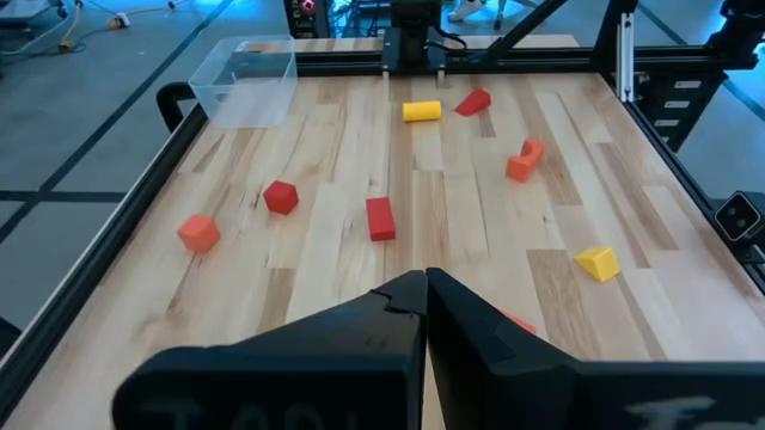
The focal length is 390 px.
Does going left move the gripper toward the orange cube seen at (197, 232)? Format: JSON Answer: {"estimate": true}
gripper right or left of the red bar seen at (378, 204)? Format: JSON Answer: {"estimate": "right"}
